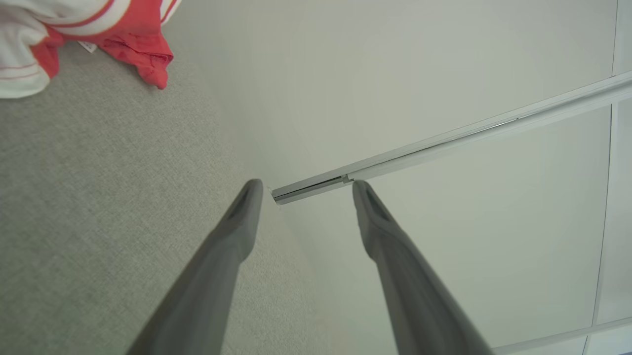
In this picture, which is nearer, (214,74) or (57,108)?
(57,108)

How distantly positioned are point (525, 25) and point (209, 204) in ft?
2.59

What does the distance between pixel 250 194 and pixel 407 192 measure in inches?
27.34

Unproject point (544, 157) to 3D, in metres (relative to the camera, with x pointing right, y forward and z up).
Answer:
(0.580, 0.587, 0.034)

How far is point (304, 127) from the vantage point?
701mm

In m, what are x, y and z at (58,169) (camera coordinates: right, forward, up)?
(-0.156, 0.140, 0.001)

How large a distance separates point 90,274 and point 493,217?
2.767 ft

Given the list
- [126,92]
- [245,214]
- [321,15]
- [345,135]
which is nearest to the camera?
[245,214]

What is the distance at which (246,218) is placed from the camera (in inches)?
3.29

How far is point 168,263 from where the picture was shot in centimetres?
19.0

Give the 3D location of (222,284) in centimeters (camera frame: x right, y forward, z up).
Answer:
(-2.6, 6.6, -3.2)

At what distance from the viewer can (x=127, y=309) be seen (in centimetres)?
15.2

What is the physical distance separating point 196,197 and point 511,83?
773mm

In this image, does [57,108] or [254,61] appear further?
[254,61]

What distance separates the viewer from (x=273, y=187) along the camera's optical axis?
2.590 feet

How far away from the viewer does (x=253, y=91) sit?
26.01 inches

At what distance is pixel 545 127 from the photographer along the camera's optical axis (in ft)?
1.84

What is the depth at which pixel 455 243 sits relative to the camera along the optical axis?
0.72 meters

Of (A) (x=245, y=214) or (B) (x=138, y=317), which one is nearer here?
(A) (x=245, y=214)

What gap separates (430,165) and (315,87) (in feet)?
1.27

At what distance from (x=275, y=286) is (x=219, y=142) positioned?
21.5cm

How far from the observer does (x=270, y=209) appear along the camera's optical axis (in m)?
0.41

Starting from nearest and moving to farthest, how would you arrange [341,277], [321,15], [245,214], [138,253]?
1. [245,214]
2. [138,253]
3. [321,15]
4. [341,277]
